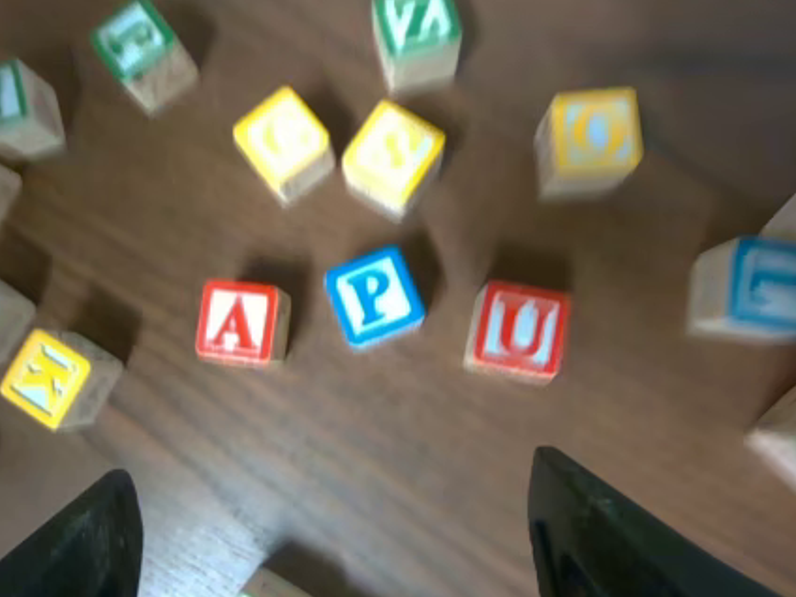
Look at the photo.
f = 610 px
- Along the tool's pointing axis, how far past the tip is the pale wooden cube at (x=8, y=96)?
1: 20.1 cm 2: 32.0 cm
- 1
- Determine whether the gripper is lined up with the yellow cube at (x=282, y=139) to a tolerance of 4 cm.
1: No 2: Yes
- 2
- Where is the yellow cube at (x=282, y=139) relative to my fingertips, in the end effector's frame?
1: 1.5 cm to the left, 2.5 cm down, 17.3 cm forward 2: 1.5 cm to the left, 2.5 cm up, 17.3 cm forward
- 2
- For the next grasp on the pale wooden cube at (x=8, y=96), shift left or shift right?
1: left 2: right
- 1
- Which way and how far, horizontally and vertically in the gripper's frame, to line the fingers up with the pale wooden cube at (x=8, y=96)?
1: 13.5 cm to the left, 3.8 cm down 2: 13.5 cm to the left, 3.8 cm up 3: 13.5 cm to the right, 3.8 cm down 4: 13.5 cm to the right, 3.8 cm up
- 2
